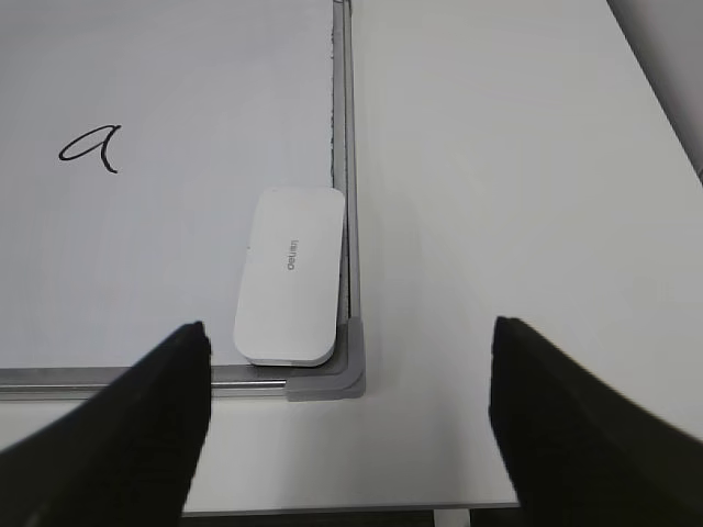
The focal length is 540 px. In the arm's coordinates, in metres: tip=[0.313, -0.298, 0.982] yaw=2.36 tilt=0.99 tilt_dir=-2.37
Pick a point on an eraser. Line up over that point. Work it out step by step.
Eraser: at (291, 275)
Going straight down, the gripper lands at: (335, 493)
Gap right in the picture ≈ -0.028 m
Gap up in the picture ≈ 0.122 m
Picture right, in the arm's axes = (cos(yaw), sin(yaw)) = (cos(2.36), sin(2.36)) = (-0.710, 0.704)
Picture up, in the arm's axes = (-sin(yaw), cos(yaw)) = (-0.704, -0.710)
Move = gap right × picture right + gap up × picture up = -0.028 × (-0.710, 0.704) + 0.122 × (-0.704, -0.710) = (-0.066, -0.106) m
New position = tip + move = (0.313, -0.298) + (-0.066, -0.106) = (0.247, -0.404) m
Length of the move = √((-0.066)² + (-0.106)²) = 0.125 m
Lined up already (within 0.02 m)? 0.125 ≥ 0.02, so no
